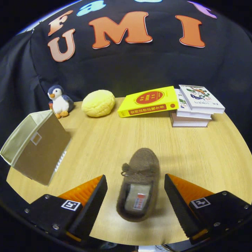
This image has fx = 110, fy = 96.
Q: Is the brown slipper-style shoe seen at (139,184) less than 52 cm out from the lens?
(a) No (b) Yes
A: b
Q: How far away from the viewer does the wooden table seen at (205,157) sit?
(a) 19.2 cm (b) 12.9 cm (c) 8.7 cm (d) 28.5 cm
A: d
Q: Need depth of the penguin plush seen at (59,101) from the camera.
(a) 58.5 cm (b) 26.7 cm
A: a
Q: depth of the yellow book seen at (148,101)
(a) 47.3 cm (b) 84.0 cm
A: a
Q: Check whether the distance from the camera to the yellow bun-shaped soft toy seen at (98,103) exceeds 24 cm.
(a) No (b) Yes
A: b
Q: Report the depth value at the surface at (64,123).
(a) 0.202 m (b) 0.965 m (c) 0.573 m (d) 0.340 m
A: c
